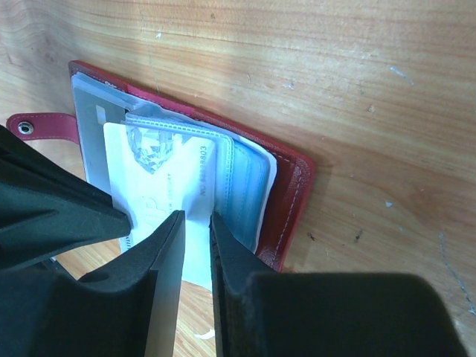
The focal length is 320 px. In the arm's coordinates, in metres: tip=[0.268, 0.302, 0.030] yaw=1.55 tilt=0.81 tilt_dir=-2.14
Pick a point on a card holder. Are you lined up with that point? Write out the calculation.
Card holder: pixel (290, 193)
Where the gripper would land if lowered straight down: (200, 215)
Error right in the picture ≈ 0.040 m
Error up in the picture ≈ 0.024 m
Picture right, in the arm's axes = (cos(yaw), sin(yaw)) = (cos(1.55), sin(1.55)) = (0.021, 1.000)
Picture up, in the arm's axes = (-sin(yaw), cos(yaw)) = (-1.000, 0.021)
Move = error right × picture right + error up × picture up = 0.040 × (0.021, 1.000) + 0.024 × (-1.000, 0.021) = (-0.023, 0.041) m
New position = tip + move = (0.268, 0.302) + (-0.023, 0.041) = (0.245, 0.343) m
Length of the move = √((-0.023)² + 0.041²) = 0.047 m
Lined up (within 0.02 m)? 0.047 ≥ 0.02, so no
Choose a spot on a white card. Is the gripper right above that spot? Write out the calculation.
White card: pixel (157, 171)
Where the gripper would land if lowered straight down: (200, 215)
Error right in the picture ≈ -0.021 m
Error up in the picture ≈ 0.019 m
Picture right, in the arm's axes = (cos(yaw), sin(yaw)) = (cos(1.55), sin(1.55)) = (0.021, 1.000)
Picture up, in the arm's axes = (-sin(yaw), cos(yaw)) = (-1.000, 0.021)
Move = error right × picture right + error up × picture up = -0.021 × (0.021, 1.000) + 0.019 × (-1.000, 0.021) = (-0.019, -0.021) m
New position = tip + move = (0.268, 0.302) + (-0.019, -0.021) = (0.249, 0.281) m
Length of the move = √((-0.019)² + (-0.021)²) = 0.028 m
Lined up (within 0.02 m)? 0.028 ≥ 0.02, so no
